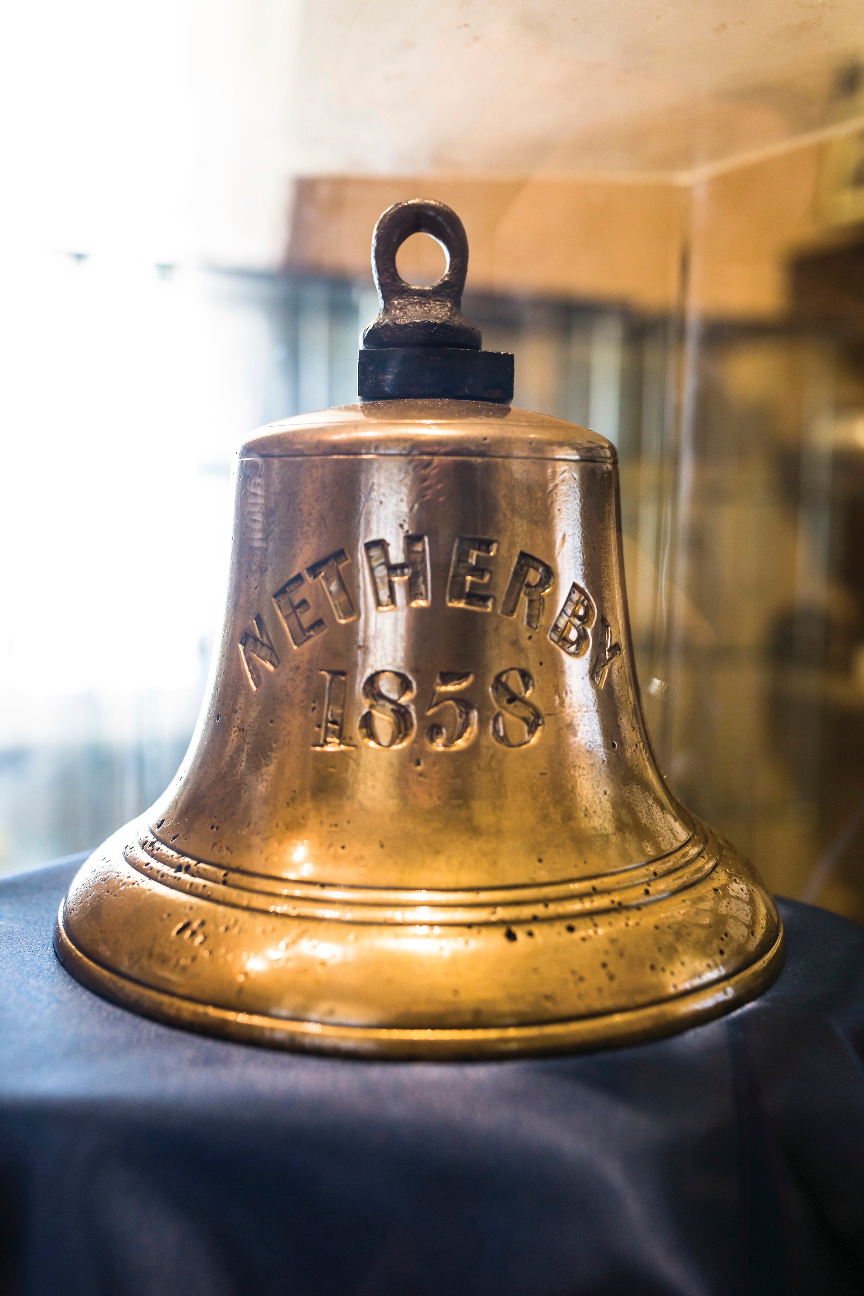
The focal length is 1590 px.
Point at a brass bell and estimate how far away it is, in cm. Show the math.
Pixel: (424, 745)
Edge pixels: (417, 1056), (430, 207)
Size in the image = √((430 - 417)² + (1056 - 207)²) = 849 px
Actual size ≈ 36.4 cm
Distance = focal length · actual size / size in the image = 1590 · 36.4 / 849 = 68.2 cm
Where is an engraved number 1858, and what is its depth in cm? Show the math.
Pixel: (440, 711)
Edge pixels: (324, 713), (539, 711)
Size in the image = √((539 - 324)² + (713 - 711)²) = 215 px
Actual size ≈ 9.2 cm
Distance = focal length · actual size / size in the image = 1590 · 9.2 / 215 = 68.0 cm
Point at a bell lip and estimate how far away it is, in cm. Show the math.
Pixel: (432, 1040)
Edge pixels: (63, 967), (753, 998)
Size in the image = √((753 - 63)² + (998 - 967)²) = 691 px
Actual size ≈ 27.0 cm
Distance = focal length · actual size / size in the image = 1590 · 27.0 / 691 = 62.1 cm
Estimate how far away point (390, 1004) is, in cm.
61.5
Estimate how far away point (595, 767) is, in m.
0.707
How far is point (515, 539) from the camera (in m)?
0.694
